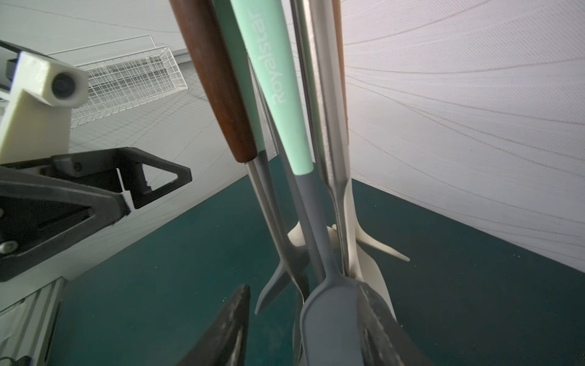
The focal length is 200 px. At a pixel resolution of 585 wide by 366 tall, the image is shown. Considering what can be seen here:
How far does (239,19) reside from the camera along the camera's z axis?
80 millimetres

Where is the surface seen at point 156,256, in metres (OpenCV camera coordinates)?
(-0.369, 0.187, 0.528)

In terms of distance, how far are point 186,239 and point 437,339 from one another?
1.871 feet

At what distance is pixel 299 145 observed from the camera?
4.27 inches

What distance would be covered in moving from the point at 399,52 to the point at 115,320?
2.436ft

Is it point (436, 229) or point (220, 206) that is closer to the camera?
point (436, 229)

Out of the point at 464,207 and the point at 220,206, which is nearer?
the point at 464,207

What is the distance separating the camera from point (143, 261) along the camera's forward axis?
523 mm

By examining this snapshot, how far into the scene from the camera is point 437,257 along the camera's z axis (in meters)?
0.38

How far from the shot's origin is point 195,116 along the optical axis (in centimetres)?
64.4

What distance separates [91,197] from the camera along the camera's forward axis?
0.14m

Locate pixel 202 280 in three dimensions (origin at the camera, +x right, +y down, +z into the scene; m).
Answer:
(-0.210, 0.205, 0.443)

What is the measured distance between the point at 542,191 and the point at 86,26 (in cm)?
92.0

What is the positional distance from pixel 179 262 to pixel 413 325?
1.634ft

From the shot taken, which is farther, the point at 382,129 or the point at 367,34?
the point at 382,129

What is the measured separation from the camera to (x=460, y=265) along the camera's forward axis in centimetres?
36.1

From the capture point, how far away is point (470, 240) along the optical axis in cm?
39.4
